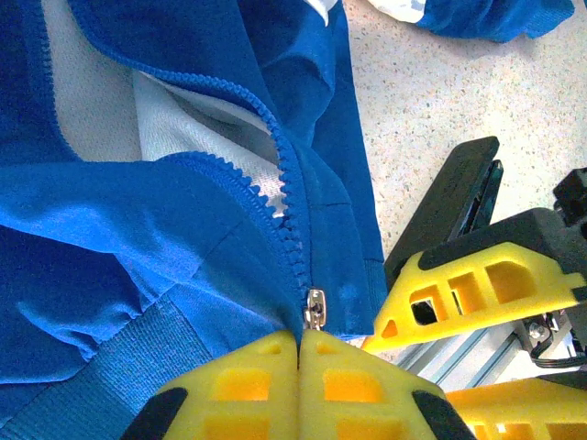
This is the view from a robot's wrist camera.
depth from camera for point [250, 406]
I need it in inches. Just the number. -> 2.4
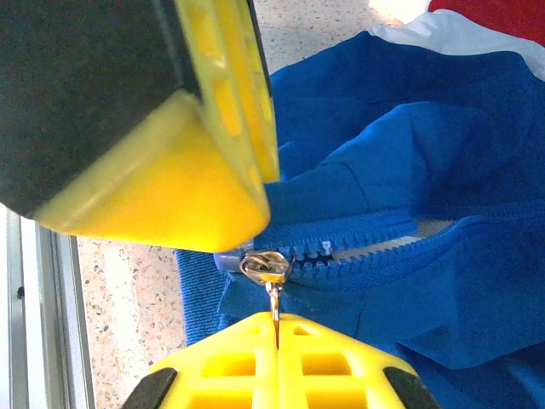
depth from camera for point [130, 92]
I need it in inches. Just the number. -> 1.7
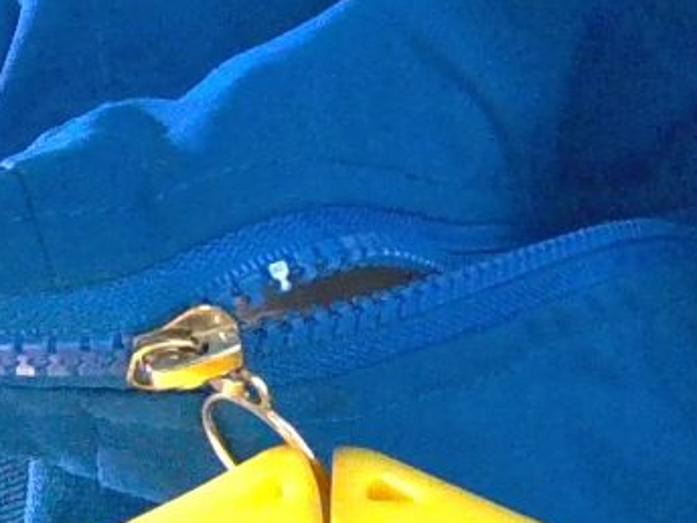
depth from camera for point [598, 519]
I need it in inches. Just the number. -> 6.4
